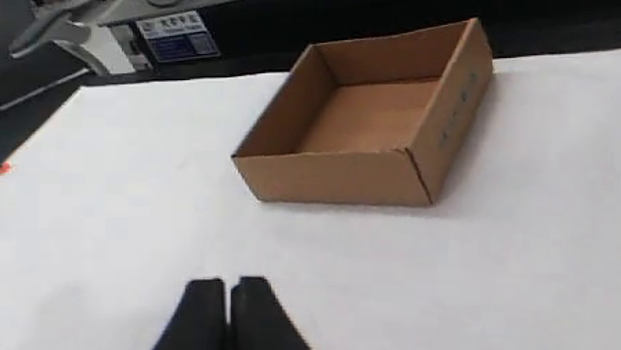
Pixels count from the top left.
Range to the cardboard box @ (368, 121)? roughly 555 mm
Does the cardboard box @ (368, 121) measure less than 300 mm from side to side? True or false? true
